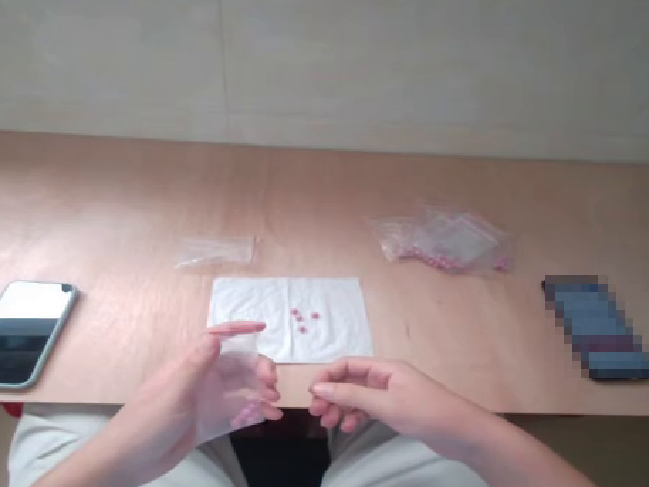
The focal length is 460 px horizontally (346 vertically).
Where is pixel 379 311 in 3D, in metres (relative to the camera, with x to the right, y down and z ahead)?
(0.062, 0.105, 0.523)

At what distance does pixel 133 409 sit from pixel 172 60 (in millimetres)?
569

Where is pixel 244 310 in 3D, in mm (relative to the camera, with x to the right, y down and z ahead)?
(-89, 100, 503)

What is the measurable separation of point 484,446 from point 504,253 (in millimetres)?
380

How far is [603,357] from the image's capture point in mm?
486

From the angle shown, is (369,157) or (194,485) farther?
(369,157)

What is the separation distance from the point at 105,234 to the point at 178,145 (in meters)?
0.25

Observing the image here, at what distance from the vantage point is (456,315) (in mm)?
533

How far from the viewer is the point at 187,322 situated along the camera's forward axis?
48.5 cm

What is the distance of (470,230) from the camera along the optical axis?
625mm

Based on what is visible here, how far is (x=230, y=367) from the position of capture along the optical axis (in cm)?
35.2

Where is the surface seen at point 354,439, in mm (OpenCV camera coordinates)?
(34, 291, 495)

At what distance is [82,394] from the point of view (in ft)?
1.36

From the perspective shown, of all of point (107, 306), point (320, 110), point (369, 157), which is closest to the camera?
point (107, 306)

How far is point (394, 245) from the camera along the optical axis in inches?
23.57

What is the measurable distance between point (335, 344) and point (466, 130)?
481 mm

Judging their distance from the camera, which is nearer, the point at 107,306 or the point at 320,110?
the point at 107,306

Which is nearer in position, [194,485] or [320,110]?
[194,485]

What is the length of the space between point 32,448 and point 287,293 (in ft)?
1.03

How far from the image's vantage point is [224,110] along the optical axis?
683 millimetres

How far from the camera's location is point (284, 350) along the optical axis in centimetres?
47.3

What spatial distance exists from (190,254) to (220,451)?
0.988ft

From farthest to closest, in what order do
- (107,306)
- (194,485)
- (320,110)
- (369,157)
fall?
(369,157)
(320,110)
(107,306)
(194,485)
